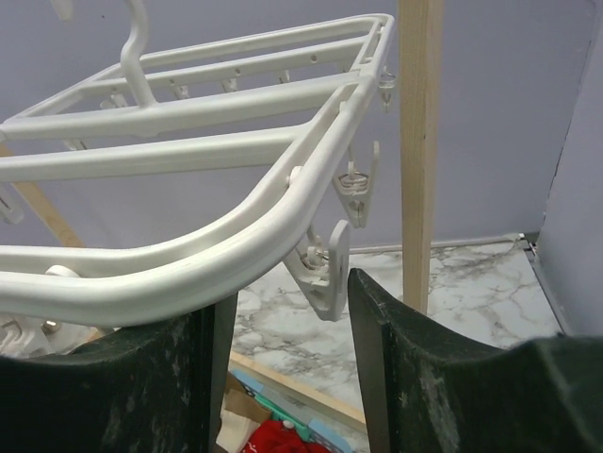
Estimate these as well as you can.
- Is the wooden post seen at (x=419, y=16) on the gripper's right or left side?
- Right.
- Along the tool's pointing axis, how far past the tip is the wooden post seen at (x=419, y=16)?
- About 6.7 cm.
